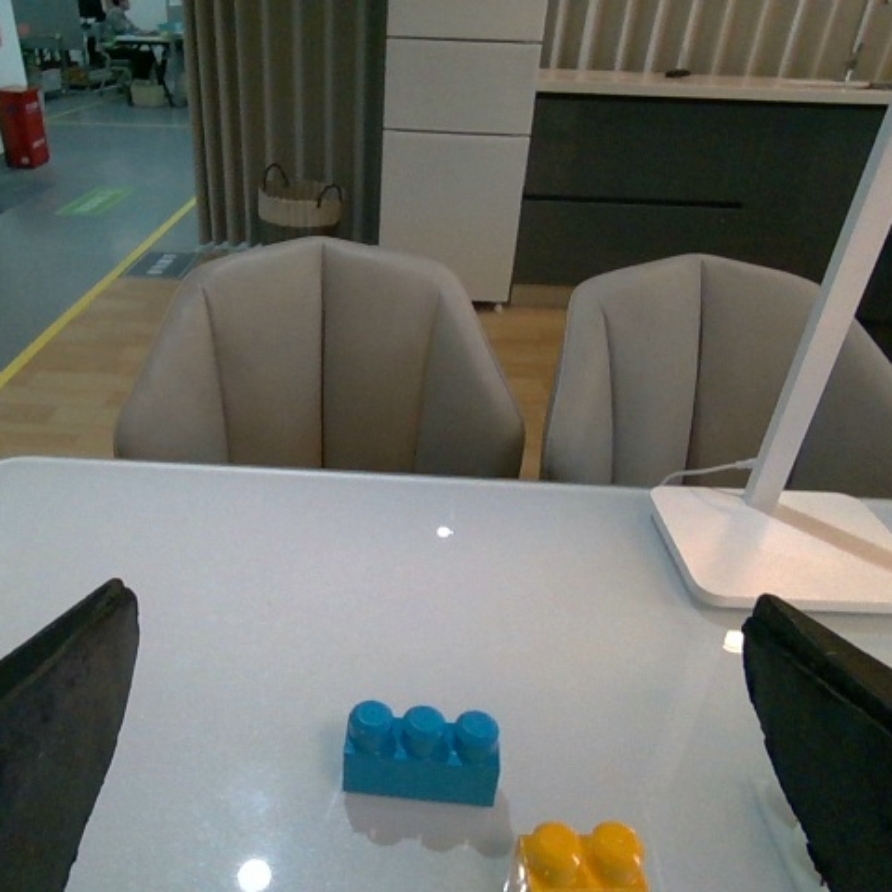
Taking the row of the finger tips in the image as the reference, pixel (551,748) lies below it.
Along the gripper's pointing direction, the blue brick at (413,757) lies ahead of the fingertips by 21.6cm.
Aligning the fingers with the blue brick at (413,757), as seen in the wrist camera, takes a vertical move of 31.0cm down.
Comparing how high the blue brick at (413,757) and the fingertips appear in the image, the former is lower.
